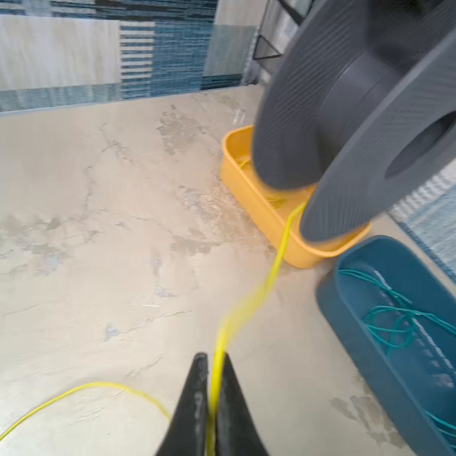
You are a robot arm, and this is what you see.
To push the grey spool away from the gripper, which side of it should your hand go on, right or left, as seen from the camera?
[1] left
[2] right
[1]
Scanning the camera image from right to left, does the grey spool show up earlier than the gripper?
[1] yes
[2] no
[1]
